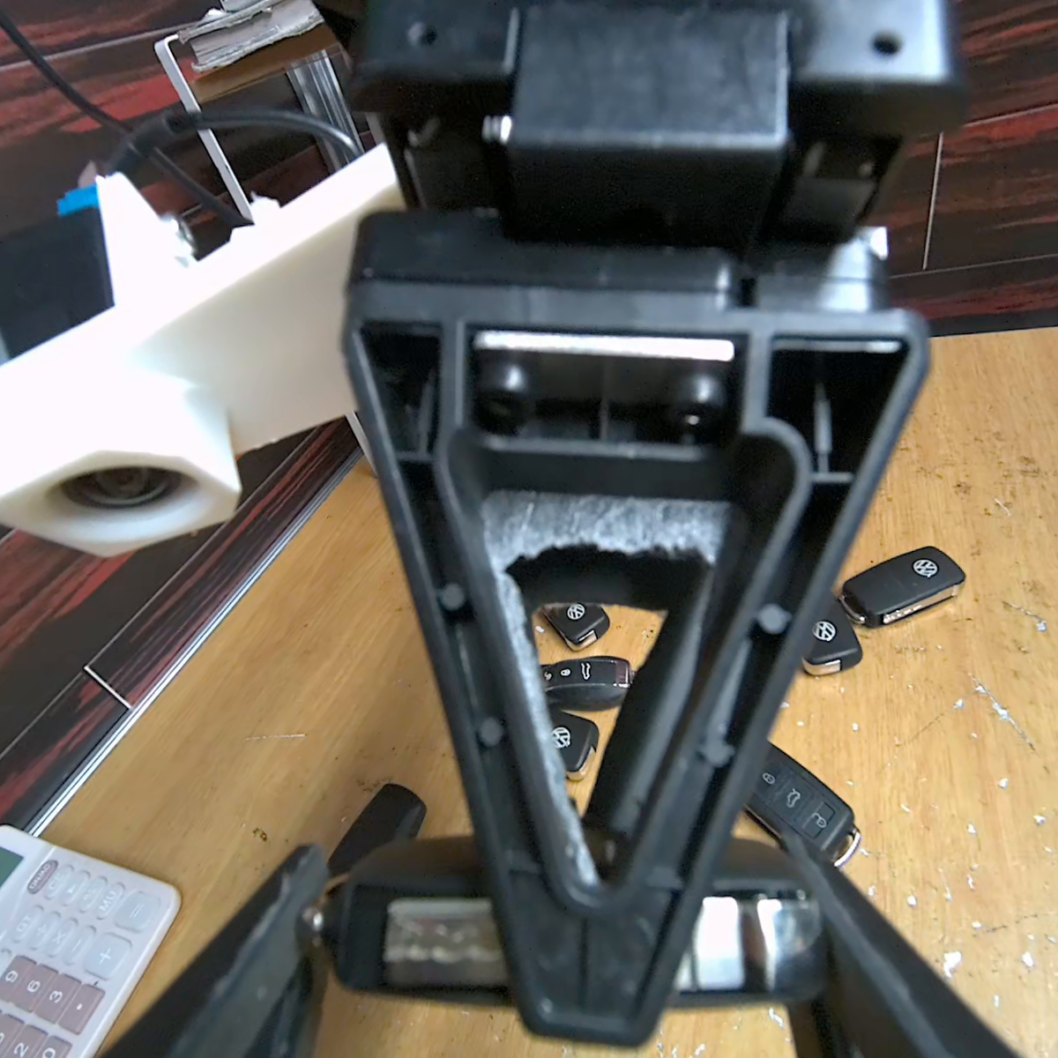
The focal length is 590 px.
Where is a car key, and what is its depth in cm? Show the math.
Position in the image: (912, 582)
Edges: (846, 610), (956, 563)
Size in the image = sqrt((956 - 846)^2 + (610 - 563)^2) = 120 px
True size ≈ 7.2 cm
Depth = focal length * true size / size in the image = 590 * 7.2 / 120 = 35.4 cm
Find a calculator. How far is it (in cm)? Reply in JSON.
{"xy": [6, 972], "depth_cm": 32.3}
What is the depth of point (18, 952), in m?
0.331
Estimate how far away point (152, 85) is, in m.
0.507
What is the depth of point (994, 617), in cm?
33.9
